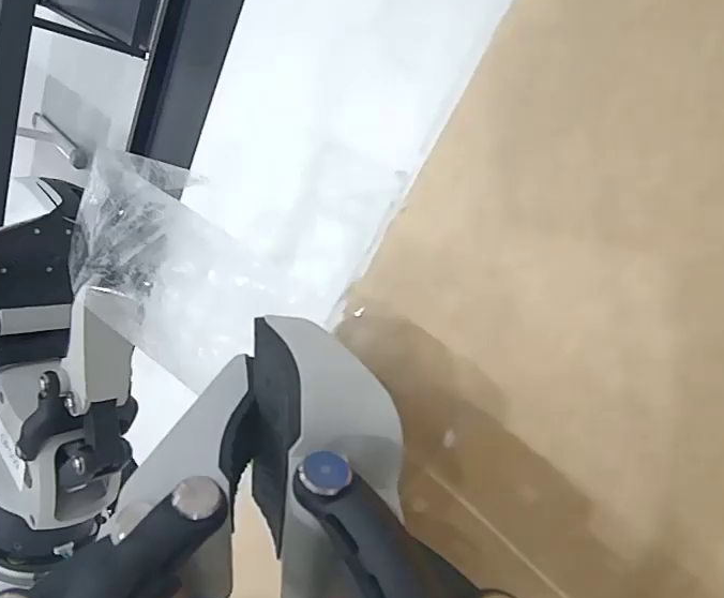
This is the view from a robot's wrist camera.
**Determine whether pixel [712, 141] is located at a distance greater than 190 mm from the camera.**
No.

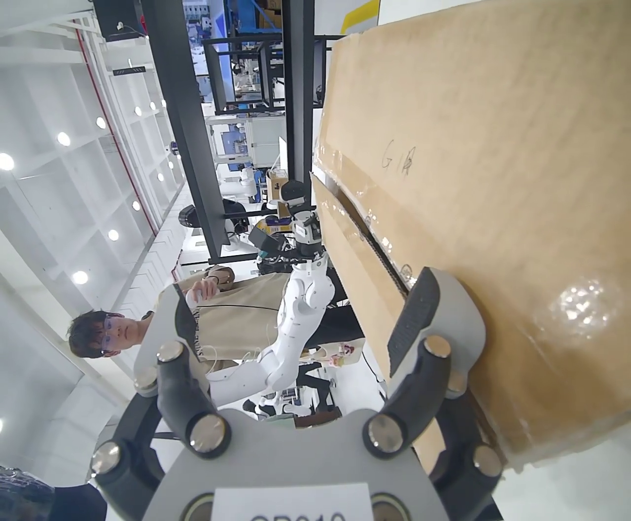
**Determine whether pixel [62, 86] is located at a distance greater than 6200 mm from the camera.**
No.

